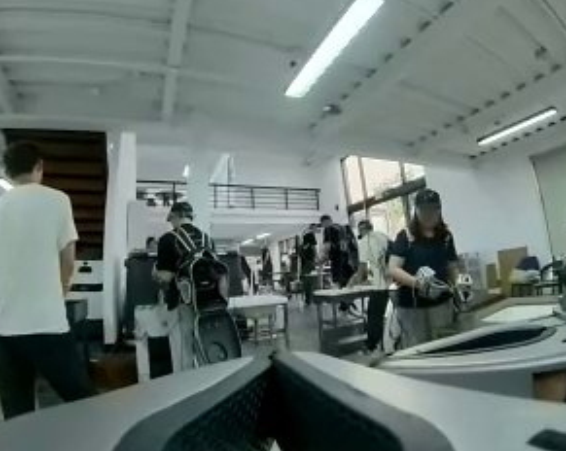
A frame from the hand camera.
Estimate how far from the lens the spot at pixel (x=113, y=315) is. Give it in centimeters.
270.5 cm
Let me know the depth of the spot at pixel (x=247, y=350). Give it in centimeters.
283.5 cm
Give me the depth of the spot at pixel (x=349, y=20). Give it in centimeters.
156.4 cm
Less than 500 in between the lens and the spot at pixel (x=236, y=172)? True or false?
true
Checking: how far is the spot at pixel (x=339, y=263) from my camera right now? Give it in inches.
142.3 in
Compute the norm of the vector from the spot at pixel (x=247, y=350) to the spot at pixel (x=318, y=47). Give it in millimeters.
2761 mm
